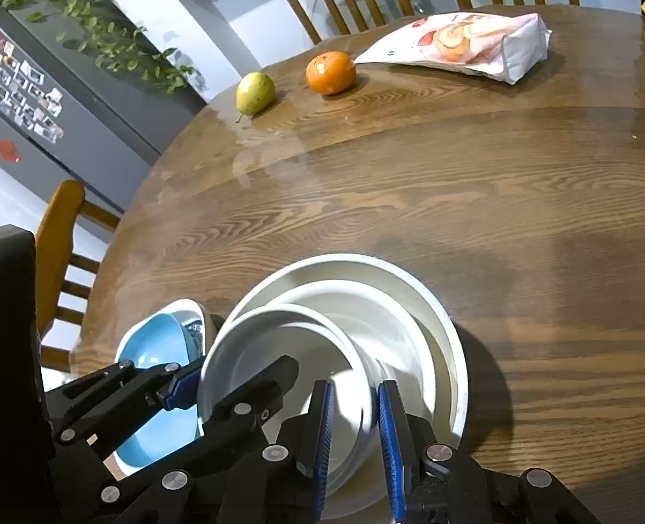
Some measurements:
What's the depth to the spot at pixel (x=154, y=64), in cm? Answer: 102.6 cm
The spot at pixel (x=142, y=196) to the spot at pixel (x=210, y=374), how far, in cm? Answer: 50.0 cm
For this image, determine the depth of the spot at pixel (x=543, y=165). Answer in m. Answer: 0.197 m
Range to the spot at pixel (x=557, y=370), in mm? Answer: 135 mm
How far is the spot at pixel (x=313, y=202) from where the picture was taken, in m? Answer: 0.283 m
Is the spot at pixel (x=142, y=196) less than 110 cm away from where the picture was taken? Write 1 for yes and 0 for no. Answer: 1
